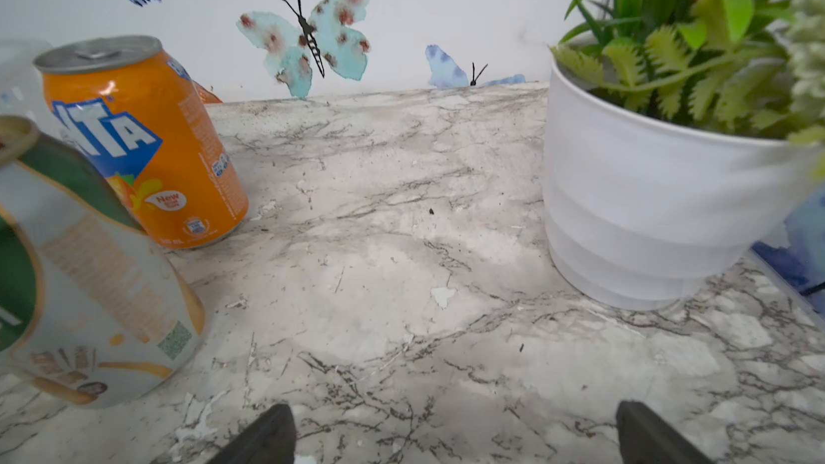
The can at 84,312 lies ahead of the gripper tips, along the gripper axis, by 4.0 cm.
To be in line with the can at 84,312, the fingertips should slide 14.2 cm left.
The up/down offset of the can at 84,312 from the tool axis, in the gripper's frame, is 0.5 cm up.
